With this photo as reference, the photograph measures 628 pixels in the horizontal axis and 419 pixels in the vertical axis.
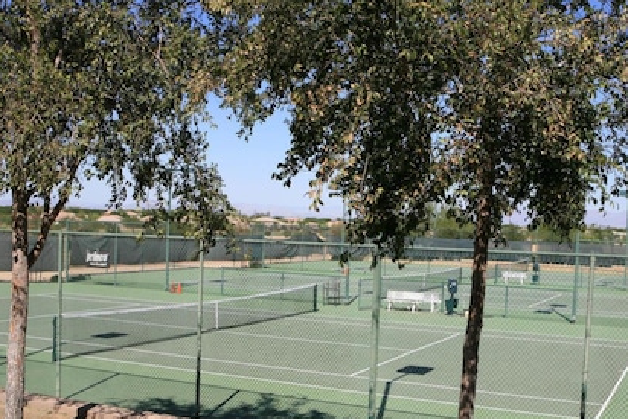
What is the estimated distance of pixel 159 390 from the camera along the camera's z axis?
510 inches

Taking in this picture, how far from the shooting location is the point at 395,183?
5.57 meters

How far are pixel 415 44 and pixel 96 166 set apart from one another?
3.92m

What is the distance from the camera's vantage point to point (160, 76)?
7685 millimetres

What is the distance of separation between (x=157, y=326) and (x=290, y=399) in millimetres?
9585

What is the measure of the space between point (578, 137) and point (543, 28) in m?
0.87

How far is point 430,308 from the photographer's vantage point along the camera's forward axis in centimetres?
2800

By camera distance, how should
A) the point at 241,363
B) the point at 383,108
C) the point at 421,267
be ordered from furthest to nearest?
the point at 421,267, the point at 241,363, the point at 383,108

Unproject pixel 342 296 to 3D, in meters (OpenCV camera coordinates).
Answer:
(1.19, 3.64, 31.31)

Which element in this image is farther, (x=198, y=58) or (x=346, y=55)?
(x=198, y=58)

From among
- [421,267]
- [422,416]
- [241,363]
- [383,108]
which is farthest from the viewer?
[421,267]

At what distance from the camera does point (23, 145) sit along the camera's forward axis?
7389 millimetres

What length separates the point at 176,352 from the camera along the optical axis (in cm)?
1761

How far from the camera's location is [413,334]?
858 inches

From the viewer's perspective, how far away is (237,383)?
14298 mm

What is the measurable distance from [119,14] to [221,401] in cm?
692

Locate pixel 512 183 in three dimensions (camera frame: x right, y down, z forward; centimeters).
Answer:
(149, -19, 553)

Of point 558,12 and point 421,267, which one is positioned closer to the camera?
point 558,12

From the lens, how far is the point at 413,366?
646 inches

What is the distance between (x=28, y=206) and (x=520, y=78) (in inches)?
234

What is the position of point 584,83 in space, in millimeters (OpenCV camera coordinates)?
(1779, -833, 4866)

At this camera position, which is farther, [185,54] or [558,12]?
[185,54]

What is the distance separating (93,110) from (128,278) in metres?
32.4
